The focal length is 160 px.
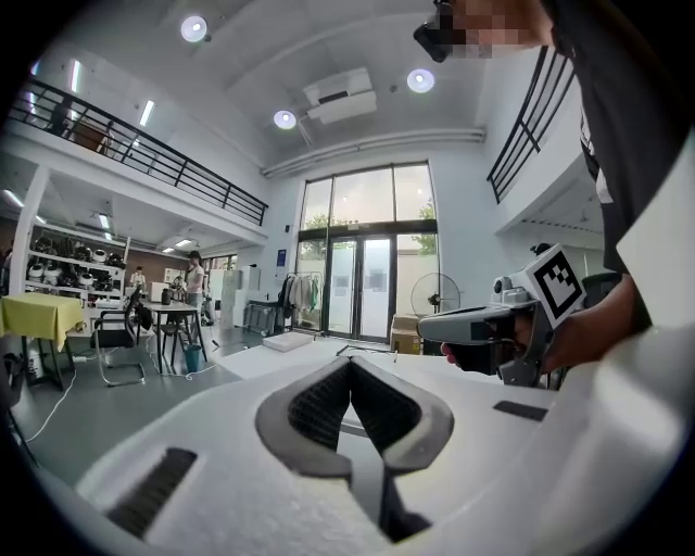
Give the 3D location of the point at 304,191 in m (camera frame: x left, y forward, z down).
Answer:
(1.272, 4.536, -2.544)

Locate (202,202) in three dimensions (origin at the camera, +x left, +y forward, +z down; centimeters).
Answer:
(303.9, 261.7, -155.2)

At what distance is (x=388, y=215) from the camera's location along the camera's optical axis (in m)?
3.688

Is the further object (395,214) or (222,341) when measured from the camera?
(395,214)

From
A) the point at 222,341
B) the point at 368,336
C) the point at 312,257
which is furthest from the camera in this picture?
the point at 312,257

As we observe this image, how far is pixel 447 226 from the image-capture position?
3.001 meters

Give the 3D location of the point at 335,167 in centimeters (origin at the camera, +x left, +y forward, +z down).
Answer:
(33.3, 408.2, -302.4)

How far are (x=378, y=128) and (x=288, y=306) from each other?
5097mm

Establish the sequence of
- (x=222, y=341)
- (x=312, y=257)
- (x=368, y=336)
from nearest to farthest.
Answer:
(x=222, y=341)
(x=368, y=336)
(x=312, y=257)

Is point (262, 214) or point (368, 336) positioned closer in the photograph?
point (368, 336)

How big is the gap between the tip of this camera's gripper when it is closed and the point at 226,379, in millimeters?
673

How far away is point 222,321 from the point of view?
408.1 cm

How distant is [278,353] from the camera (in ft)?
2.469

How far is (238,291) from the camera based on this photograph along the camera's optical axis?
400.0cm

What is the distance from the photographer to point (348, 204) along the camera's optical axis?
408.8 cm

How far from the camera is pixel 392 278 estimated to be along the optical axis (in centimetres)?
352.8

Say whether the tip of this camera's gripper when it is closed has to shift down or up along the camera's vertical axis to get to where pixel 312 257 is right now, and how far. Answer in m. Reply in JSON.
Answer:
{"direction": "up", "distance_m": 0.531}

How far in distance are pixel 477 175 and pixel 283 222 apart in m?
5.006

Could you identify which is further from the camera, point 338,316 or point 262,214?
point 262,214

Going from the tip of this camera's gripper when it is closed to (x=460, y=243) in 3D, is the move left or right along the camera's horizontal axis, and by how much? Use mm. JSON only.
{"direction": "right", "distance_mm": 2279}

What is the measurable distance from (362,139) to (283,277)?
13.145ft

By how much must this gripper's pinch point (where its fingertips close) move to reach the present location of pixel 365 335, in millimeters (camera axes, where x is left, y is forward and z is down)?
(-412, 3495, 1294)

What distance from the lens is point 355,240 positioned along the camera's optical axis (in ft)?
12.861

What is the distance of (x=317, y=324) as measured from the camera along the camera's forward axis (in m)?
4.041

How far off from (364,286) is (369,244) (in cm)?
97.9

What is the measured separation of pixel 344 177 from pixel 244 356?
15.807ft

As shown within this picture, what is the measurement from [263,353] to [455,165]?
15.628 feet
